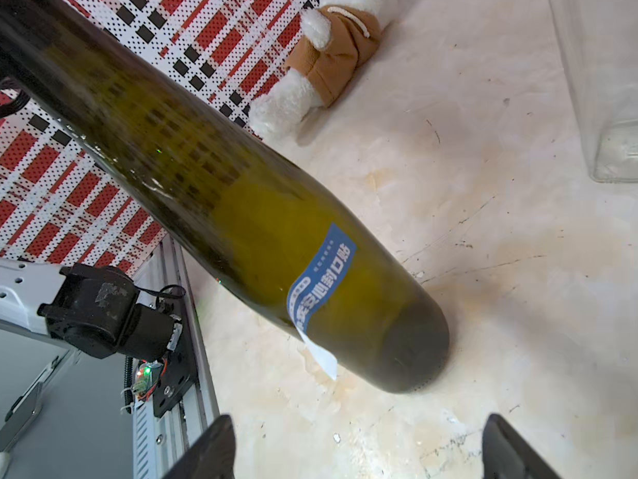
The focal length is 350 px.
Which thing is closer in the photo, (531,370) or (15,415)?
(531,370)

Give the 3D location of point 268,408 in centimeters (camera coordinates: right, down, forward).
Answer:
(-4.7, 15.5, 34.7)

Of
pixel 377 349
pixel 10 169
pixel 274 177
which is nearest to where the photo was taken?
pixel 274 177

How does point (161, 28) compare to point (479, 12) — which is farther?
point (161, 28)

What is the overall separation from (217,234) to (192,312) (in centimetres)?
41.7

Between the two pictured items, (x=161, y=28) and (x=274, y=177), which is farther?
(x=161, y=28)

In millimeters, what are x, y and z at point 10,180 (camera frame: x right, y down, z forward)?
(-518, -93, 645)

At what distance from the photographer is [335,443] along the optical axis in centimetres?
28.0

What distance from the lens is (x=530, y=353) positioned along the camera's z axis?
21.5 centimetres

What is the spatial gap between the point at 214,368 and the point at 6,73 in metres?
0.359

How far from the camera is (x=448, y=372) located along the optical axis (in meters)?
0.245

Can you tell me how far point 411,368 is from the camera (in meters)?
0.225

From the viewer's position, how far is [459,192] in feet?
1.039

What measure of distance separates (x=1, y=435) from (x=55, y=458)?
12.36 inches

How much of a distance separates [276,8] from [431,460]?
746mm

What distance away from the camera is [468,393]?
230 mm

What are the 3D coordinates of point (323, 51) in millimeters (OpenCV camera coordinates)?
(10, -251, 503)

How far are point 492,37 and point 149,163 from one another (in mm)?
415

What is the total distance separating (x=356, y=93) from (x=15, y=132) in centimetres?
56.2

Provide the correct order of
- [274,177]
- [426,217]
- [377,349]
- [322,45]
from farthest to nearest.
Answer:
[322,45] → [426,217] → [377,349] → [274,177]

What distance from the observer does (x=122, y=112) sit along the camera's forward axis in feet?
0.476

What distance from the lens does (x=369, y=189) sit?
407mm

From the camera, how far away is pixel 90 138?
0.487 ft
